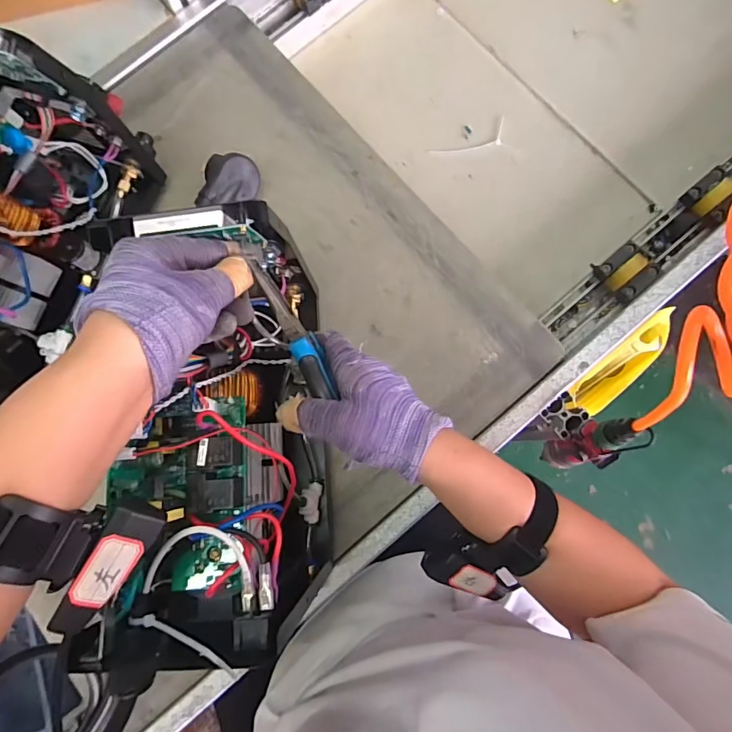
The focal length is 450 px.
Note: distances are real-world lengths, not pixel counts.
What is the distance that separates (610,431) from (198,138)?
55.6 centimetres

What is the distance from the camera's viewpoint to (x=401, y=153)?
1.975 ft

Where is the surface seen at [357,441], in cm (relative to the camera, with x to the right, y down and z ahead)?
(-0.5, 4.8, 28.9)

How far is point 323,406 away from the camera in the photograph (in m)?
0.297

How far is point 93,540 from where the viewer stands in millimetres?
245

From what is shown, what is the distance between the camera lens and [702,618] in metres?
0.289

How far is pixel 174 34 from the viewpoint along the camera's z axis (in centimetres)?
57.4

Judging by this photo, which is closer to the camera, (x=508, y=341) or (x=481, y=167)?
(x=508, y=341)

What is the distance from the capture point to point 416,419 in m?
0.304

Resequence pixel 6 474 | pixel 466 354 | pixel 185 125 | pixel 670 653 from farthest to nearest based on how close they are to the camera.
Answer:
pixel 185 125, pixel 466 354, pixel 670 653, pixel 6 474

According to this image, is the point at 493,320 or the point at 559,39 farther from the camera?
the point at 559,39

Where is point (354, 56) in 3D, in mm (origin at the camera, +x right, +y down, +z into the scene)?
(-15, -433, 638)

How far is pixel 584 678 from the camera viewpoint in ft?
0.800

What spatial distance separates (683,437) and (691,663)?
3.465 feet

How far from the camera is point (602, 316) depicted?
19.85 inches

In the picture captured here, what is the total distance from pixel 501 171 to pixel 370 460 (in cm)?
46.8

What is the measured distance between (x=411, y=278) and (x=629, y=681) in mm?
382

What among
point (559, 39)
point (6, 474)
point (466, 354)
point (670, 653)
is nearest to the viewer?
point (6, 474)

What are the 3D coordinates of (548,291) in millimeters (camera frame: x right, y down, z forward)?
(223, -91, 543)

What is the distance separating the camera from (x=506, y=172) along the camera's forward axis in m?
0.590

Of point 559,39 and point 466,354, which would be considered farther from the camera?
point 559,39

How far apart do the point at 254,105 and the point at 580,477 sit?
3.497 feet

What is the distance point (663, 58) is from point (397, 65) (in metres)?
0.343
